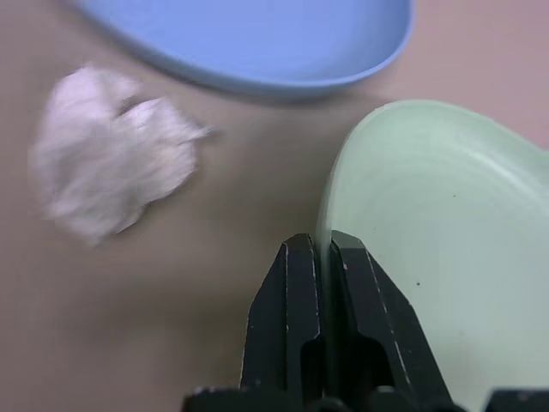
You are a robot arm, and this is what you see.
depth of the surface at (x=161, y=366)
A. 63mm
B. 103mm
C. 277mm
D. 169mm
B
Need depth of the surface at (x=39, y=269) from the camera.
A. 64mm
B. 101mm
B
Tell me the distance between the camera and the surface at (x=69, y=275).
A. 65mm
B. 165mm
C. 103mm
C
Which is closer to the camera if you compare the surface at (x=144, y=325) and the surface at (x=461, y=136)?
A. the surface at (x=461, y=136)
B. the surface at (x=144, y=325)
B
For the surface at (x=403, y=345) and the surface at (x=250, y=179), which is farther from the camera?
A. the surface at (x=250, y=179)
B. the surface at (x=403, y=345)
A
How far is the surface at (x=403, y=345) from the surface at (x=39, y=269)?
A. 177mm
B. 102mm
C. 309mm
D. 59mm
B
